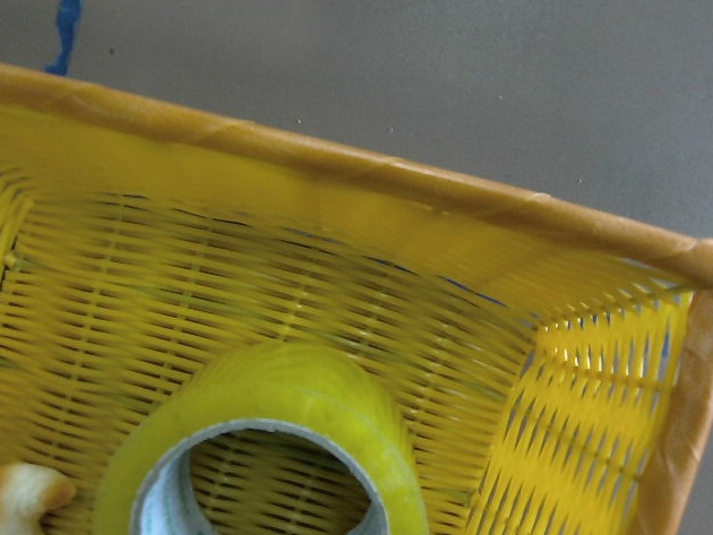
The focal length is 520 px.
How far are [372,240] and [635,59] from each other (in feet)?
0.426

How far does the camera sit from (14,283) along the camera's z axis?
213mm

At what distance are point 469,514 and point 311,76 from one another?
191 millimetres

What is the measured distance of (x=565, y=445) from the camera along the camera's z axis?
185mm

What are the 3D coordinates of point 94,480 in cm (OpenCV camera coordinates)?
(-10.9, 8.8, 21.7)

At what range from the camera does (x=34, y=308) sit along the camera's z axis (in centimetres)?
21.3

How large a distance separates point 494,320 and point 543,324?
0.019 meters

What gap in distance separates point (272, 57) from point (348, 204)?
0.282 ft

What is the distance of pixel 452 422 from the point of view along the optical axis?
0.695ft

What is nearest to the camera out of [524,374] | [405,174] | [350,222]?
[405,174]

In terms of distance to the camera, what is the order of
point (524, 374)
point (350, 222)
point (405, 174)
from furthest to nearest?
point (524, 374) > point (350, 222) > point (405, 174)

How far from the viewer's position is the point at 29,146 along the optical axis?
0.179 metres

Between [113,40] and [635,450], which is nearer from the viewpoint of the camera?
[635,450]

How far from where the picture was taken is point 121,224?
0.687 ft

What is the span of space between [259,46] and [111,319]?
0.415 ft

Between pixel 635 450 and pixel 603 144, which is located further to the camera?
pixel 603 144

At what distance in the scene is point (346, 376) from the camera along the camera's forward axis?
18.9cm

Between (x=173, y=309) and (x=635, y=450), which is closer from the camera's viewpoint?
(x=635, y=450)

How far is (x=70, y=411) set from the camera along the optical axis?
0.708ft

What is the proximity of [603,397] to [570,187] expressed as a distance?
85mm

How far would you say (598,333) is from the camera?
18.2 centimetres

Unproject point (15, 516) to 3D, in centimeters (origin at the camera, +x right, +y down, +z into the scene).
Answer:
(-12.7, 9.3, 19.4)

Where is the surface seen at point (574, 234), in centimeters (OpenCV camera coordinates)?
(6.2, -0.9, 15.0)
